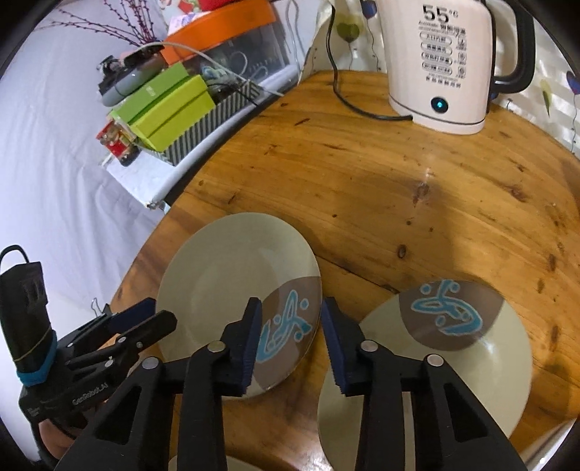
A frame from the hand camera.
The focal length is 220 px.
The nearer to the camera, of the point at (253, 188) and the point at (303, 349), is the point at (303, 349).
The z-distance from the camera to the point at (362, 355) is 7.2 cm.
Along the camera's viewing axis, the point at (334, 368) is 7.9 cm out.
